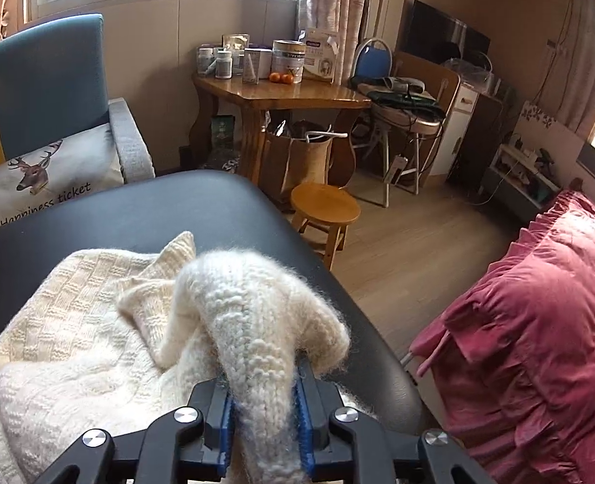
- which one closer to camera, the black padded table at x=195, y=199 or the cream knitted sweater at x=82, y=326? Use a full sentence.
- From the camera's viewpoint, the closer of the black padded table at x=195, y=199 and the cream knitted sweater at x=82, y=326 is the cream knitted sweater.
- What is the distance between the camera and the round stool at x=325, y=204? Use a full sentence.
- From the viewpoint of this photo, the round stool at x=325, y=204 is 102.6 centimeters away.
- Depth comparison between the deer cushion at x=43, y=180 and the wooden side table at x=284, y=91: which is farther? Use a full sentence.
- Looking at the deer cushion at x=43, y=180 and the wooden side table at x=284, y=91, the one further back is the wooden side table.
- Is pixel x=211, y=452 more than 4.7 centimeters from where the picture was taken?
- Yes.
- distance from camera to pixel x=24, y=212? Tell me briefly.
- The picture puts pixel x=24, y=212 at a depth of 51.4 centimeters.
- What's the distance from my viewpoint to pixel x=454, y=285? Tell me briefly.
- The depth of pixel x=454, y=285 is 115.4 centimeters.
